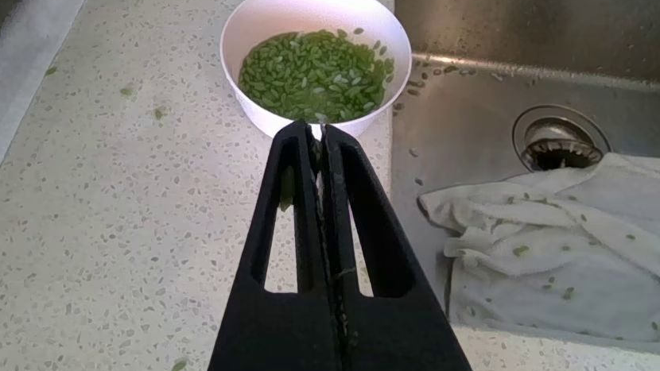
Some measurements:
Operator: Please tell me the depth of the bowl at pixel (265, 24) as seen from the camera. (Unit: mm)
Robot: Maybe 372 mm.
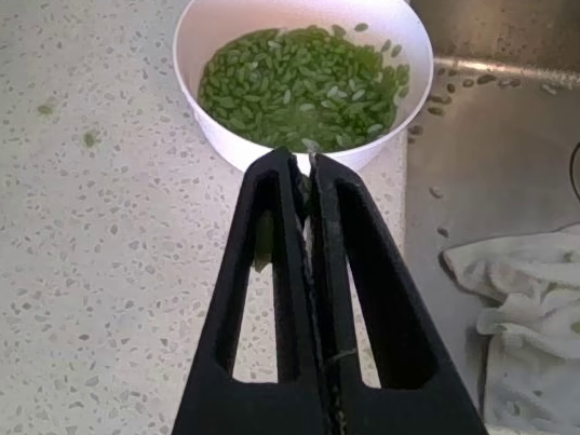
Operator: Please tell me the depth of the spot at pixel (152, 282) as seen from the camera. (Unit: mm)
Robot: Maybe 330 mm.
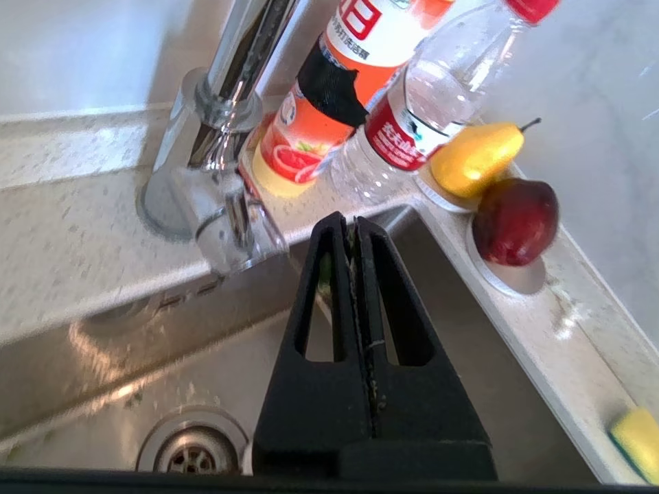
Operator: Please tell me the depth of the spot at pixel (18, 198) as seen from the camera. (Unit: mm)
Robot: Maybe 255 mm.
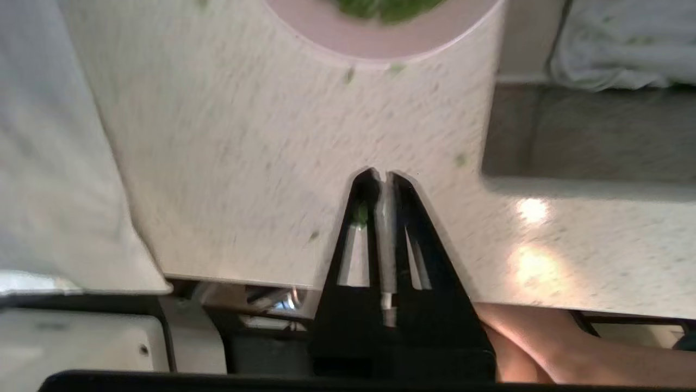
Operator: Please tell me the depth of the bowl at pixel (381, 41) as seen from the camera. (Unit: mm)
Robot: Maybe 176 mm.
